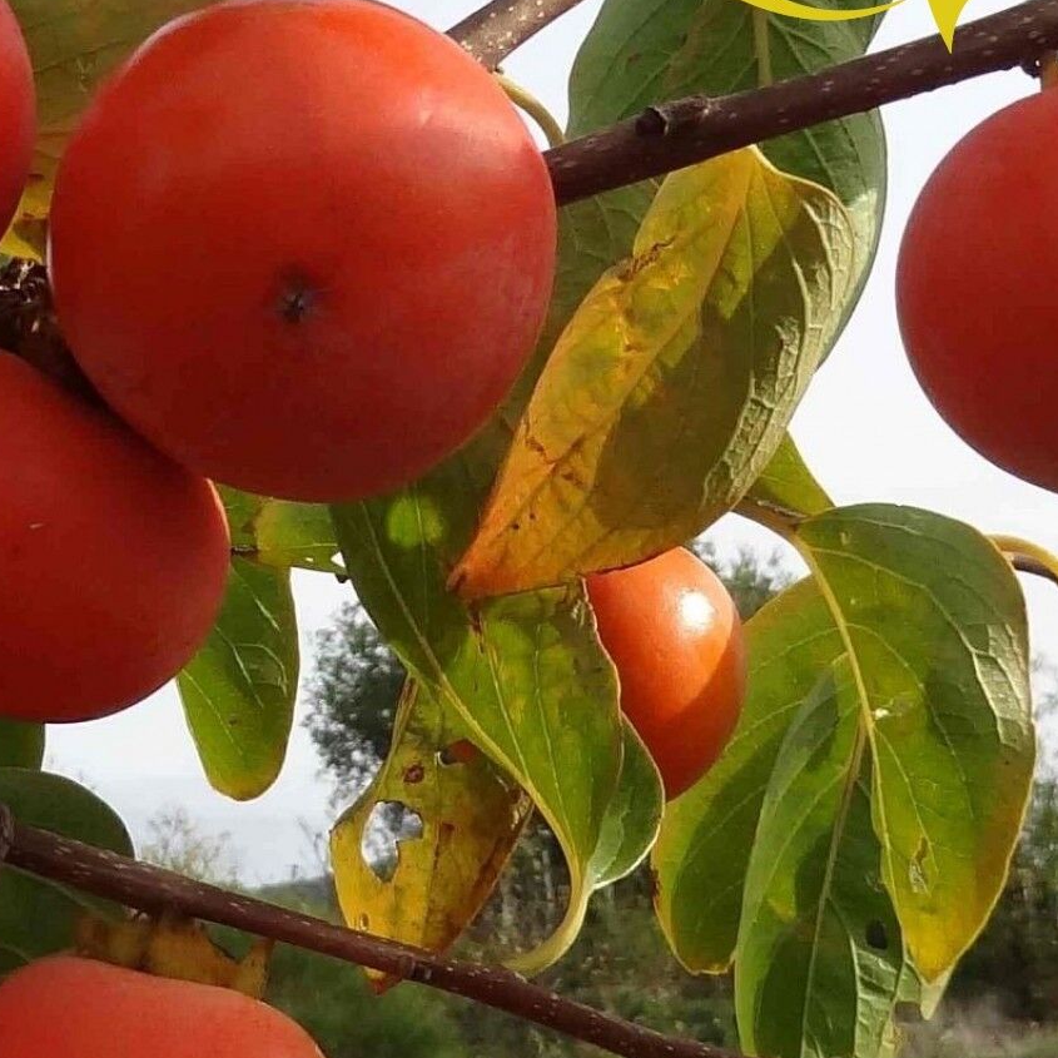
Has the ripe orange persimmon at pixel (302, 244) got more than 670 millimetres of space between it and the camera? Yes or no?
No
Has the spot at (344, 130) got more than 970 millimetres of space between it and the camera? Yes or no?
No
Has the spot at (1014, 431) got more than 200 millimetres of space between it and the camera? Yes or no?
Yes
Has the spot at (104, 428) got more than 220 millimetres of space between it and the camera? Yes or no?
Yes
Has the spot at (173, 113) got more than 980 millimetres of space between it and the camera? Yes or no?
No
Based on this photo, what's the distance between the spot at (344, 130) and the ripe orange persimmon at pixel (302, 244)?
1.6 centimetres
